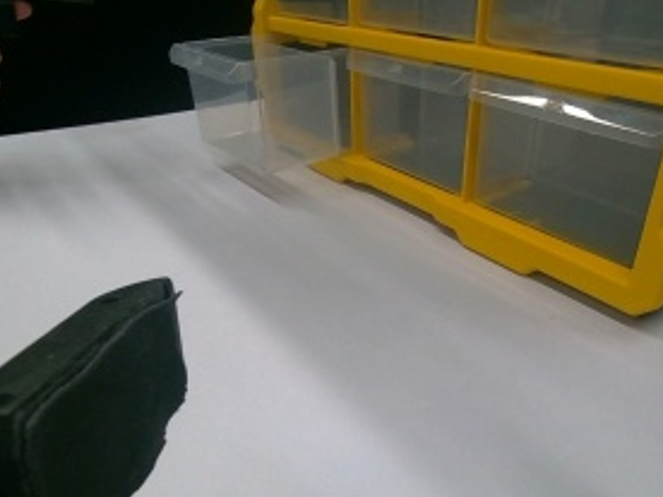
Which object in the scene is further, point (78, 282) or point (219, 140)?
point (219, 140)

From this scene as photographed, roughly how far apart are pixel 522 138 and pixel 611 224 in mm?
69

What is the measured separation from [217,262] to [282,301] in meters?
0.060

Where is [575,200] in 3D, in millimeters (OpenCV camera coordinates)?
(130, -26, 267)

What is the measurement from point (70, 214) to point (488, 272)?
292 millimetres

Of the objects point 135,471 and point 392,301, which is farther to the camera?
point 392,301

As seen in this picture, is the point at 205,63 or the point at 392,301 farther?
the point at 205,63

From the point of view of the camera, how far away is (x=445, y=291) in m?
0.286

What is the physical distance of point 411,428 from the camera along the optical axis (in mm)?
201

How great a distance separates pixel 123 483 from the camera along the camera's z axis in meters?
0.074

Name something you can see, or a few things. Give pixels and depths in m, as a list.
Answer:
- drawer (251, 90): 0.364 m

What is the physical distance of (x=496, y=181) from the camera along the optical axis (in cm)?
30.9

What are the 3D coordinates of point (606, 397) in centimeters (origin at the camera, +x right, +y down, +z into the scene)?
(11.7, 6.4, 20.9)

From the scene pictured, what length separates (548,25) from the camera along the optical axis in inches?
9.82

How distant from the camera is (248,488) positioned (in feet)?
0.598

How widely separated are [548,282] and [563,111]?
0.099 m

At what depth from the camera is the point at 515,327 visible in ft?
0.839

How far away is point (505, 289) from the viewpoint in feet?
0.941
